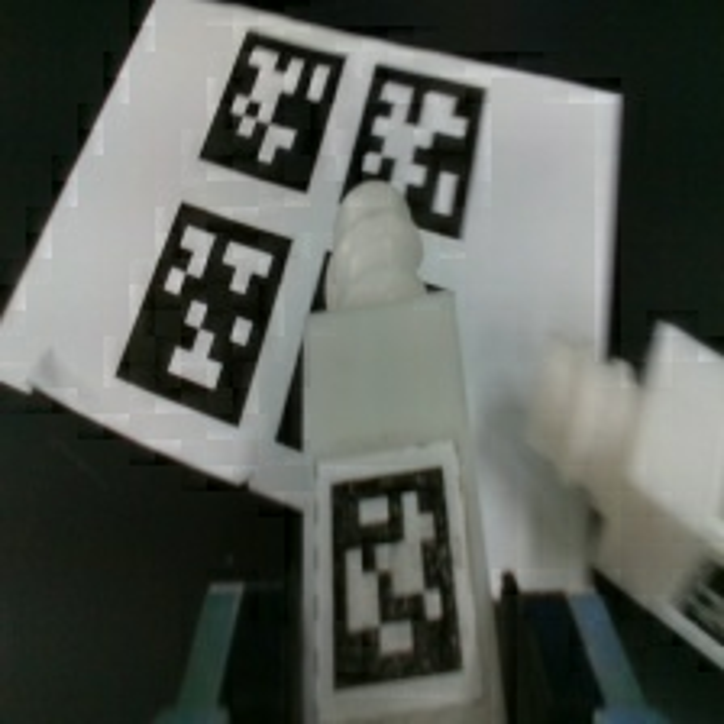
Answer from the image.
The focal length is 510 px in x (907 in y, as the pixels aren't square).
Input: Give the 3D distance separating pixel column 515, row 554 and pixel column 586, row 247. Use centimeters.
Output: approx. 7.1 cm
Input: Give the 3D distance separating pixel column 253, row 247 and pixel column 573, row 124. Use centimeters.
Output: approx. 12.5 cm
Input: Give the 3D distance separating pixel column 444, row 253 and pixel column 702, row 644. Use centimeters.
Output: approx. 10.0 cm
Input: Along the viewing direction, how far away is pixel column 573, row 124 in centimeters?
Output: approx. 19.8 cm
Input: From where this photo was taken, how far away is pixel column 586, row 247 in centimeters?
Output: approx. 17.9 cm
